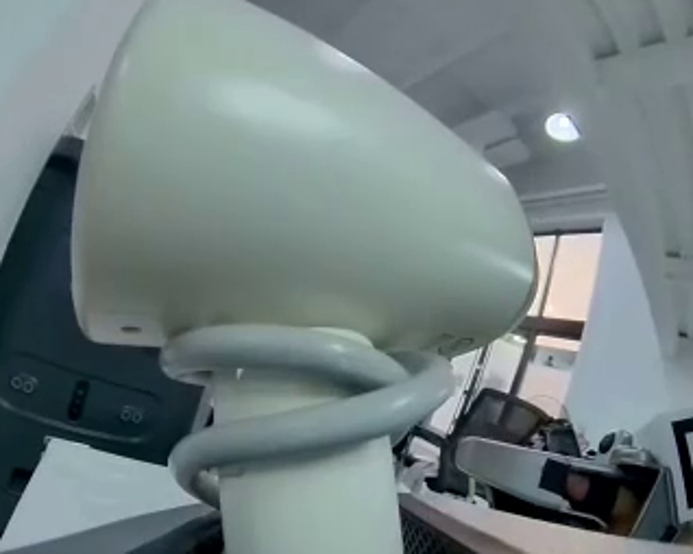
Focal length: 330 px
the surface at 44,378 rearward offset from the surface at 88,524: 18.7 cm
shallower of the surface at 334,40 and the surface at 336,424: The surface at 336,424
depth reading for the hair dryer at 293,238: 6.7 cm
